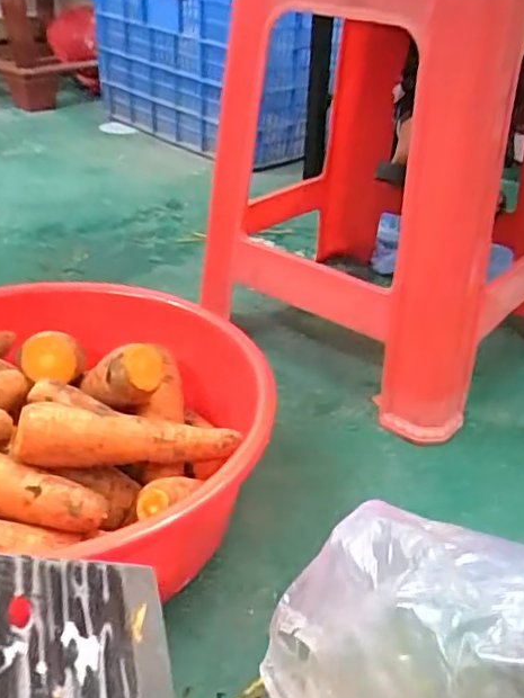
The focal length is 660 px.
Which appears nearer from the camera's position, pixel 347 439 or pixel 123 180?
pixel 347 439

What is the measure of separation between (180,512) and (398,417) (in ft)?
1.126

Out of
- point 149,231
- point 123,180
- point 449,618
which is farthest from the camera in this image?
point 123,180

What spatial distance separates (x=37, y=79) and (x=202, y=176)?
727 mm

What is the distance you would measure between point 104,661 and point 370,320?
1.715 feet

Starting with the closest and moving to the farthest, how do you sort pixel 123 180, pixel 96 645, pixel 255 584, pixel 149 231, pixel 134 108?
pixel 96 645
pixel 255 584
pixel 149 231
pixel 123 180
pixel 134 108

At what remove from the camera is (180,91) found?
152.7cm

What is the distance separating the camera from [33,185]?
1.406m

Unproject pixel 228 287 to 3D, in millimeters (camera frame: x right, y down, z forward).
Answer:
(-42, -76, 834)

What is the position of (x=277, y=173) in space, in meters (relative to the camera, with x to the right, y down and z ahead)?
(0.037, -0.397, 1.518)

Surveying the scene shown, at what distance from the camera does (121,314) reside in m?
0.694

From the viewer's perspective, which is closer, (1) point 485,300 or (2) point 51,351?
(2) point 51,351

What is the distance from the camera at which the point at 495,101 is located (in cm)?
62.4

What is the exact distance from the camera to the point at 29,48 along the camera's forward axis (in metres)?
1.960

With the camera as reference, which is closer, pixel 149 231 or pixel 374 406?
pixel 374 406

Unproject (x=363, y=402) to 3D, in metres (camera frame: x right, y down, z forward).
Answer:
(0.118, 0.062, 0.758)

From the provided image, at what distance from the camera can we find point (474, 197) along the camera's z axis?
2.180 ft

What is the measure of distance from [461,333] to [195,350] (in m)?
0.280

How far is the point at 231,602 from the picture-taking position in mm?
530

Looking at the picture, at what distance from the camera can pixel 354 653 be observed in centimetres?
30.4

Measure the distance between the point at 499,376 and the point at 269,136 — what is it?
0.959 meters

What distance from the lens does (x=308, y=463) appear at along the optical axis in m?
0.675

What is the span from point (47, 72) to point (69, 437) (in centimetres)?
162.4
